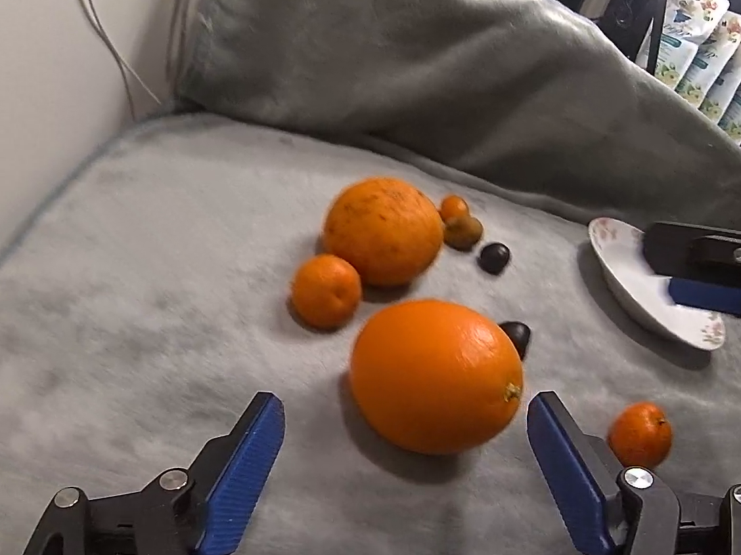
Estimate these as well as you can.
[request] The plate and the orange fruit at (434, 374): which of them is farther from the lens?
[reply] The farther one is the plate.
[request] open gripper how much for the orange fruit at (434, 374)?
[reply] About 0.068 m, judging by the image.
